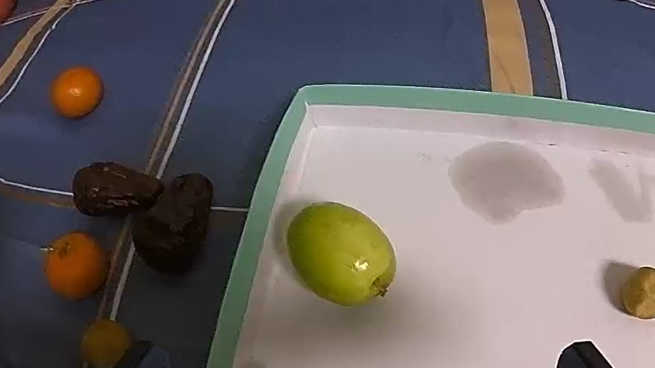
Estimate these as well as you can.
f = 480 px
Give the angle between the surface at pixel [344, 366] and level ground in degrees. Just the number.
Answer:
0
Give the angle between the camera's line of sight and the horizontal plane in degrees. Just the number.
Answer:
55
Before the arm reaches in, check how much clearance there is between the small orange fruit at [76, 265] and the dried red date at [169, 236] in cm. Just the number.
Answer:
2.5
